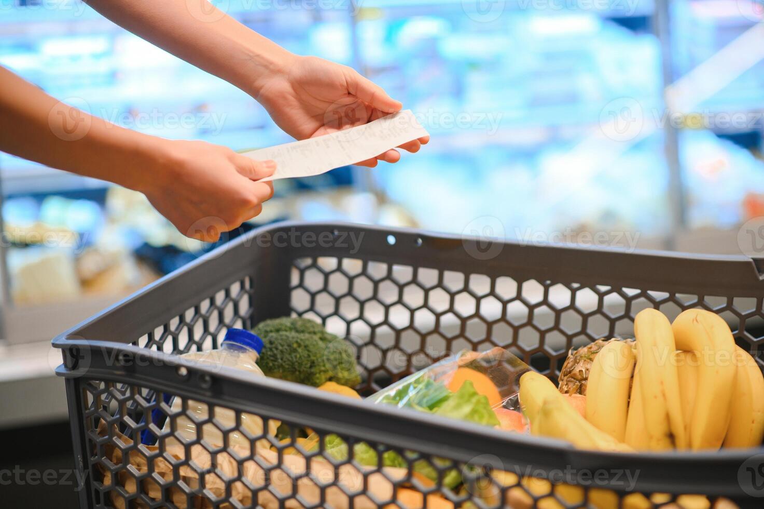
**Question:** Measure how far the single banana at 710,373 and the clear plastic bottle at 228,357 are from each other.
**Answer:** Around 47.8 centimeters.

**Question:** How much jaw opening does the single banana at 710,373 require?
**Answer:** Around 3.4 centimeters.

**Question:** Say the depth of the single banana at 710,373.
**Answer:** Around 88.0 centimeters.

